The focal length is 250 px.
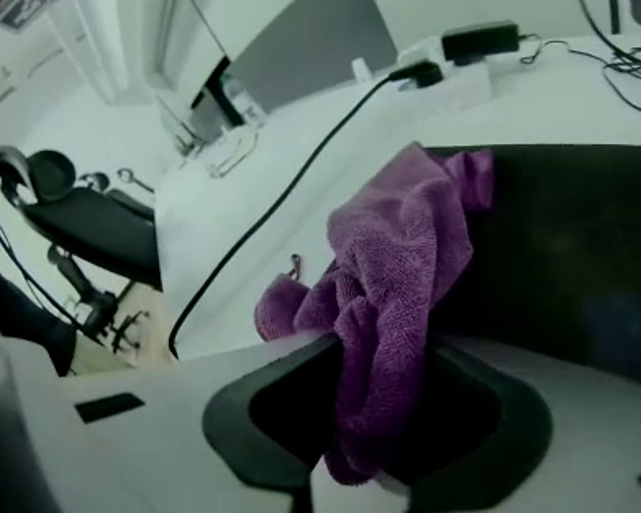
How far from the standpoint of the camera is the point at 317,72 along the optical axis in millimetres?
561

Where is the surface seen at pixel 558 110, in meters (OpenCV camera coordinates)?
(0.200, -0.118, 0.124)

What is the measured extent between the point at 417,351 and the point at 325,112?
1.704ft

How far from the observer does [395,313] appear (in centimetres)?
9.2

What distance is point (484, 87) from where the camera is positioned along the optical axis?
0.176m

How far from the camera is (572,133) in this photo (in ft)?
0.354

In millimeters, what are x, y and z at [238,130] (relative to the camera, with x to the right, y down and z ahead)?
(-430, -599, 1129)

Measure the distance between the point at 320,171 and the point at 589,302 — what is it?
291mm

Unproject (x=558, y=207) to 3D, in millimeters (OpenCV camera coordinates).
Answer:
(128, -21, 94)

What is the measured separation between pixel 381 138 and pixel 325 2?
0.414 metres

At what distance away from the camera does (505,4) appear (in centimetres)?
27.9

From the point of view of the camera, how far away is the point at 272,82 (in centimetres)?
72.1

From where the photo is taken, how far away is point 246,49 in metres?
0.657

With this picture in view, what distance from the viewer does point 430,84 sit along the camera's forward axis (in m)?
0.211

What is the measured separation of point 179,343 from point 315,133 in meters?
0.377

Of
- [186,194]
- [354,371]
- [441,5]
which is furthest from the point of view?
[186,194]

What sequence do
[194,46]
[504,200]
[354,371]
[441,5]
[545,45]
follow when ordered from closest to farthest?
[354,371] < [504,200] < [545,45] < [441,5] < [194,46]

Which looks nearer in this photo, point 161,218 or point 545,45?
point 545,45

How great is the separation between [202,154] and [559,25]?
1.657 metres

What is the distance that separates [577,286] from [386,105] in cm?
34.7

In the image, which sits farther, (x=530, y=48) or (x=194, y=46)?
(x=194, y=46)

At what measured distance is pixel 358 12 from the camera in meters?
0.343
